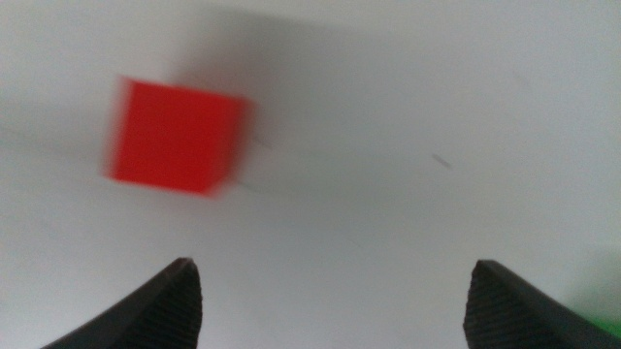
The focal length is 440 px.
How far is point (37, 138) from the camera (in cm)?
24.9
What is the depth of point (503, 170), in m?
0.243
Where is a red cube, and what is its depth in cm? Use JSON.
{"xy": [178, 142], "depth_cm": 19.2}
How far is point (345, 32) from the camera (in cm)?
23.6
